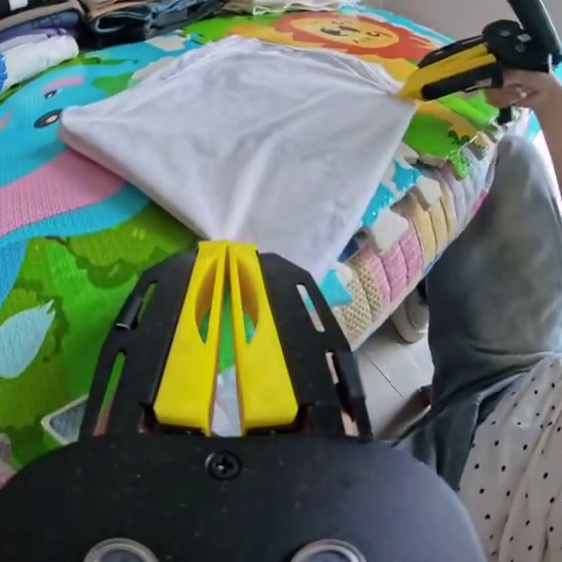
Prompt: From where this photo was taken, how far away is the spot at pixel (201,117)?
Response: 10.5 inches

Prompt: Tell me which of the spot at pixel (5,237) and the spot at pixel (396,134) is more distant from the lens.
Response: the spot at pixel (396,134)

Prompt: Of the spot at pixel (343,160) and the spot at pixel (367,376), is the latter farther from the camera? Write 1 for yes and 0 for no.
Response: 1

